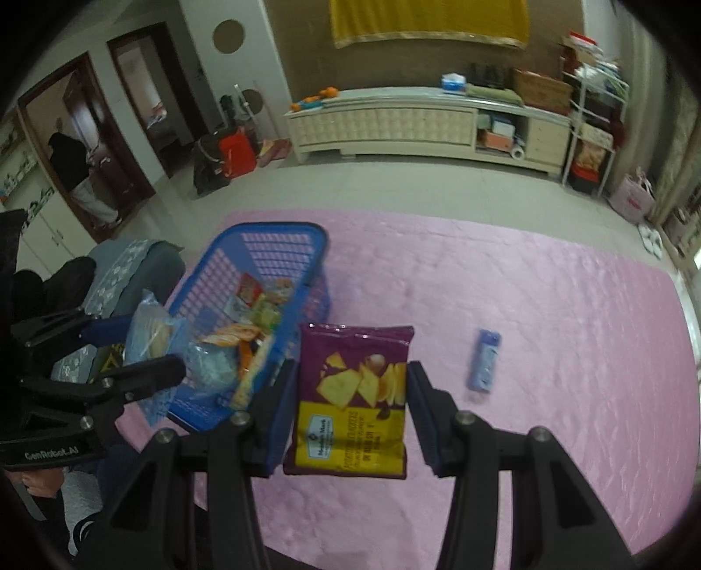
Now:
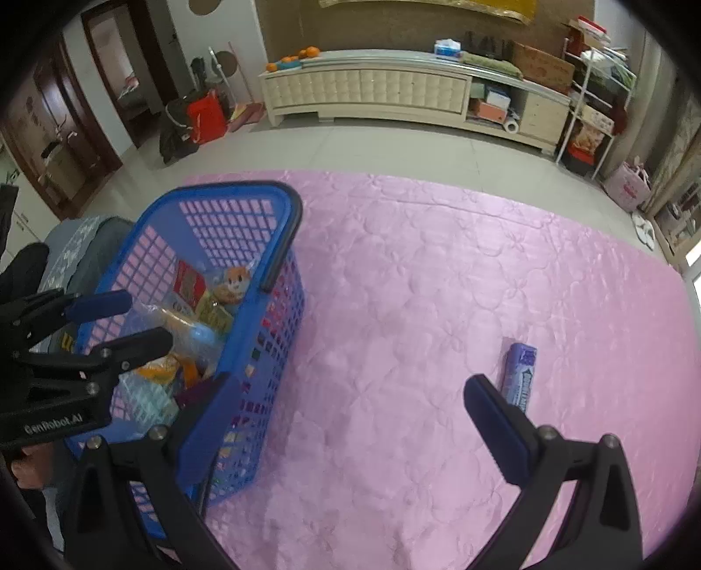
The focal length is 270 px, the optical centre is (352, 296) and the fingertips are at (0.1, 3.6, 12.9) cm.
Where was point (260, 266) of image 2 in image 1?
[301, 278]
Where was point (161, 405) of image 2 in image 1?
[222, 371]
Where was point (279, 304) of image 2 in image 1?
[313, 304]
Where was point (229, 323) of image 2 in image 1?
[277, 317]
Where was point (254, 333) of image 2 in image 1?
[295, 324]
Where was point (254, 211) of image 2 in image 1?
[296, 242]
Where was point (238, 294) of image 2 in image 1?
[284, 298]
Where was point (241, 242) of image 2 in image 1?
[287, 263]
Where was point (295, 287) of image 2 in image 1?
[324, 294]
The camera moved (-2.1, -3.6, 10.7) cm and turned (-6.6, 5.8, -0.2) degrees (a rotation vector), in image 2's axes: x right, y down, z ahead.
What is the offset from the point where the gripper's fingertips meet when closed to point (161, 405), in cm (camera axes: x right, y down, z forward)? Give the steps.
Match in image 1: (222, 371)
Lens distortion: too large to triangulate
Estimated depth ≈ 17.7 cm
Right of the camera ≈ -16.8 cm
Down from the camera ≈ 9.6 cm
Offset = (right, down, depth) - fingertips = (-16.8, 9.6, 17.7) - (0.1, 3.6, 12.9) = (-16.9, 6.0, 4.8) cm
Would the fingertips close on that exact spot? no
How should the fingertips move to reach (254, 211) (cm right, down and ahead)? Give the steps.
Match in image 1: (296, 242)
Lens distortion: too large to triangulate
Estimated depth ≈ 20.0 cm
Right of the camera ≈ -8.0 cm
Down from the camera ≈ -6.9 cm
Offset = (right, down, depth) - fingertips = (-8.0, -6.9, 20.0) - (0.1, 3.6, 12.9) = (-8.1, -10.5, 7.1) cm
Would the fingertips close on that exact spot? no
